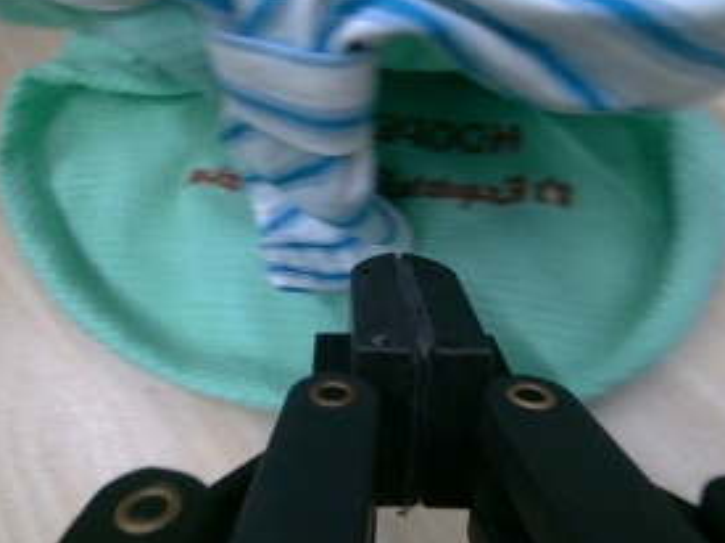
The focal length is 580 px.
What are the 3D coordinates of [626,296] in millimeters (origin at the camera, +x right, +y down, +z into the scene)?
(59, 6, 132)

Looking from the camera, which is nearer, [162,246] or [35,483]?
[35,483]

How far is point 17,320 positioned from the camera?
143 millimetres

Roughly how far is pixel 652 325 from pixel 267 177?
9.0 cm

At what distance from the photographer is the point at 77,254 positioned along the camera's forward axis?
148mm

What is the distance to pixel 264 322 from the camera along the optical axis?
12.8 cm

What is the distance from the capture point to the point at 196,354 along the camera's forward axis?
134 mm

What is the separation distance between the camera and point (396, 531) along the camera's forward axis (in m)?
0.107

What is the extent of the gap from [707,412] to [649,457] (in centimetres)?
1.6

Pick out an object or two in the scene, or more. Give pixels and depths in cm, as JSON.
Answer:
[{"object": "green round cloth", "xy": [112, 220], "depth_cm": 15.2}]

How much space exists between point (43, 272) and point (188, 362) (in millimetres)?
48

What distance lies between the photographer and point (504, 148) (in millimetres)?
149

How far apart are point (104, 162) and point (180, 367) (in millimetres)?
67

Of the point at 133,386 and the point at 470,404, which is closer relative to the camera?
the point at 470,404

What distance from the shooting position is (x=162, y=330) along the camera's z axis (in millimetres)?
138

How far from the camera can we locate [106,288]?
14.4cm

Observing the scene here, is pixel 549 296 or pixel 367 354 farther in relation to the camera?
pixel 549 296

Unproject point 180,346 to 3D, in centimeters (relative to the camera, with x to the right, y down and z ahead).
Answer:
(-4.4, 1.8, 13.6)
